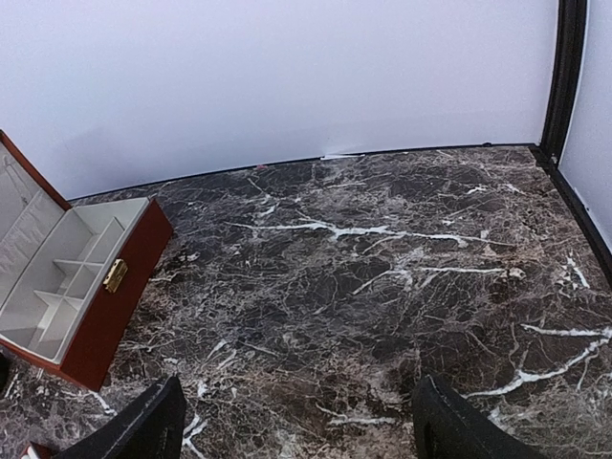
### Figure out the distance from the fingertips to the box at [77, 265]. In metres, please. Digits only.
0.389

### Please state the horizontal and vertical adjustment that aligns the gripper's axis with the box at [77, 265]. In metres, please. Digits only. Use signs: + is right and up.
[-0.285, -0.109]

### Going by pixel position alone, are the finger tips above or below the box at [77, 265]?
below

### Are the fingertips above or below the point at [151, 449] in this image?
above

